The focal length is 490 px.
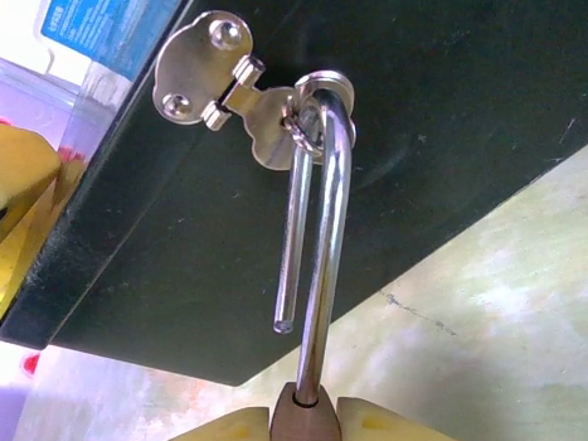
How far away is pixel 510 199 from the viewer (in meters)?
0.118

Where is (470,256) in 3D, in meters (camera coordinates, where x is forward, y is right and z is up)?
(0.121, 0.044, -0.009)

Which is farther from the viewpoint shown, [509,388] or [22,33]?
[22,33]

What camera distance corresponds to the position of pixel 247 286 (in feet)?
0.434

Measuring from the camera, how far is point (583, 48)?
0.089 m

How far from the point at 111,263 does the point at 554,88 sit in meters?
0.103

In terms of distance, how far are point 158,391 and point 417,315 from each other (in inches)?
6.64

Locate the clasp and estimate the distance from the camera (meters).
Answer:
[208,85], 0.082 meters

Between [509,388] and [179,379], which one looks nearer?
[509,388]

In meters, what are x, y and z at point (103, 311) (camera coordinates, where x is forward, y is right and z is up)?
(0.130, -0.051, -0.025)

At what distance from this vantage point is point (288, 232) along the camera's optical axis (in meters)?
0.096

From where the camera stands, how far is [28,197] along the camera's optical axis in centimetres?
15.0

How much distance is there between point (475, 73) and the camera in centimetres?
9.1

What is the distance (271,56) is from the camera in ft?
0.269

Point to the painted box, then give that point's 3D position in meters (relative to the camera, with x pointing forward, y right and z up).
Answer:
(428, 86), at (0.092, 0.025, 0.025)

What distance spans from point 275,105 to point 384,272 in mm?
68

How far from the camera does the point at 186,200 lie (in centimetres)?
10.5

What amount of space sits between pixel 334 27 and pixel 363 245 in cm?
6.0

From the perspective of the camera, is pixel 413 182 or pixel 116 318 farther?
pixel 116 318
